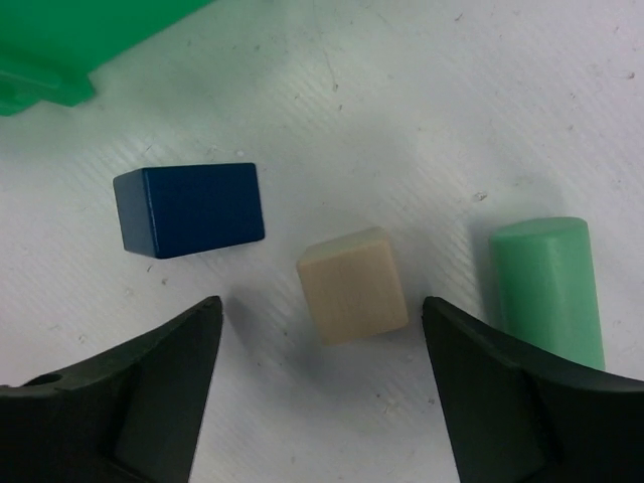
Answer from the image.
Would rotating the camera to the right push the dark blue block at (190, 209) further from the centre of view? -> yes
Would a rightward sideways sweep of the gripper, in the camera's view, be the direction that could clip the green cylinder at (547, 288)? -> yes
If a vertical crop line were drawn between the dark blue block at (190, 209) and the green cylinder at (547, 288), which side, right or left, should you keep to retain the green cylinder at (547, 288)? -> right
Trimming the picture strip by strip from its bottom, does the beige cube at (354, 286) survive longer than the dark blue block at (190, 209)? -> no
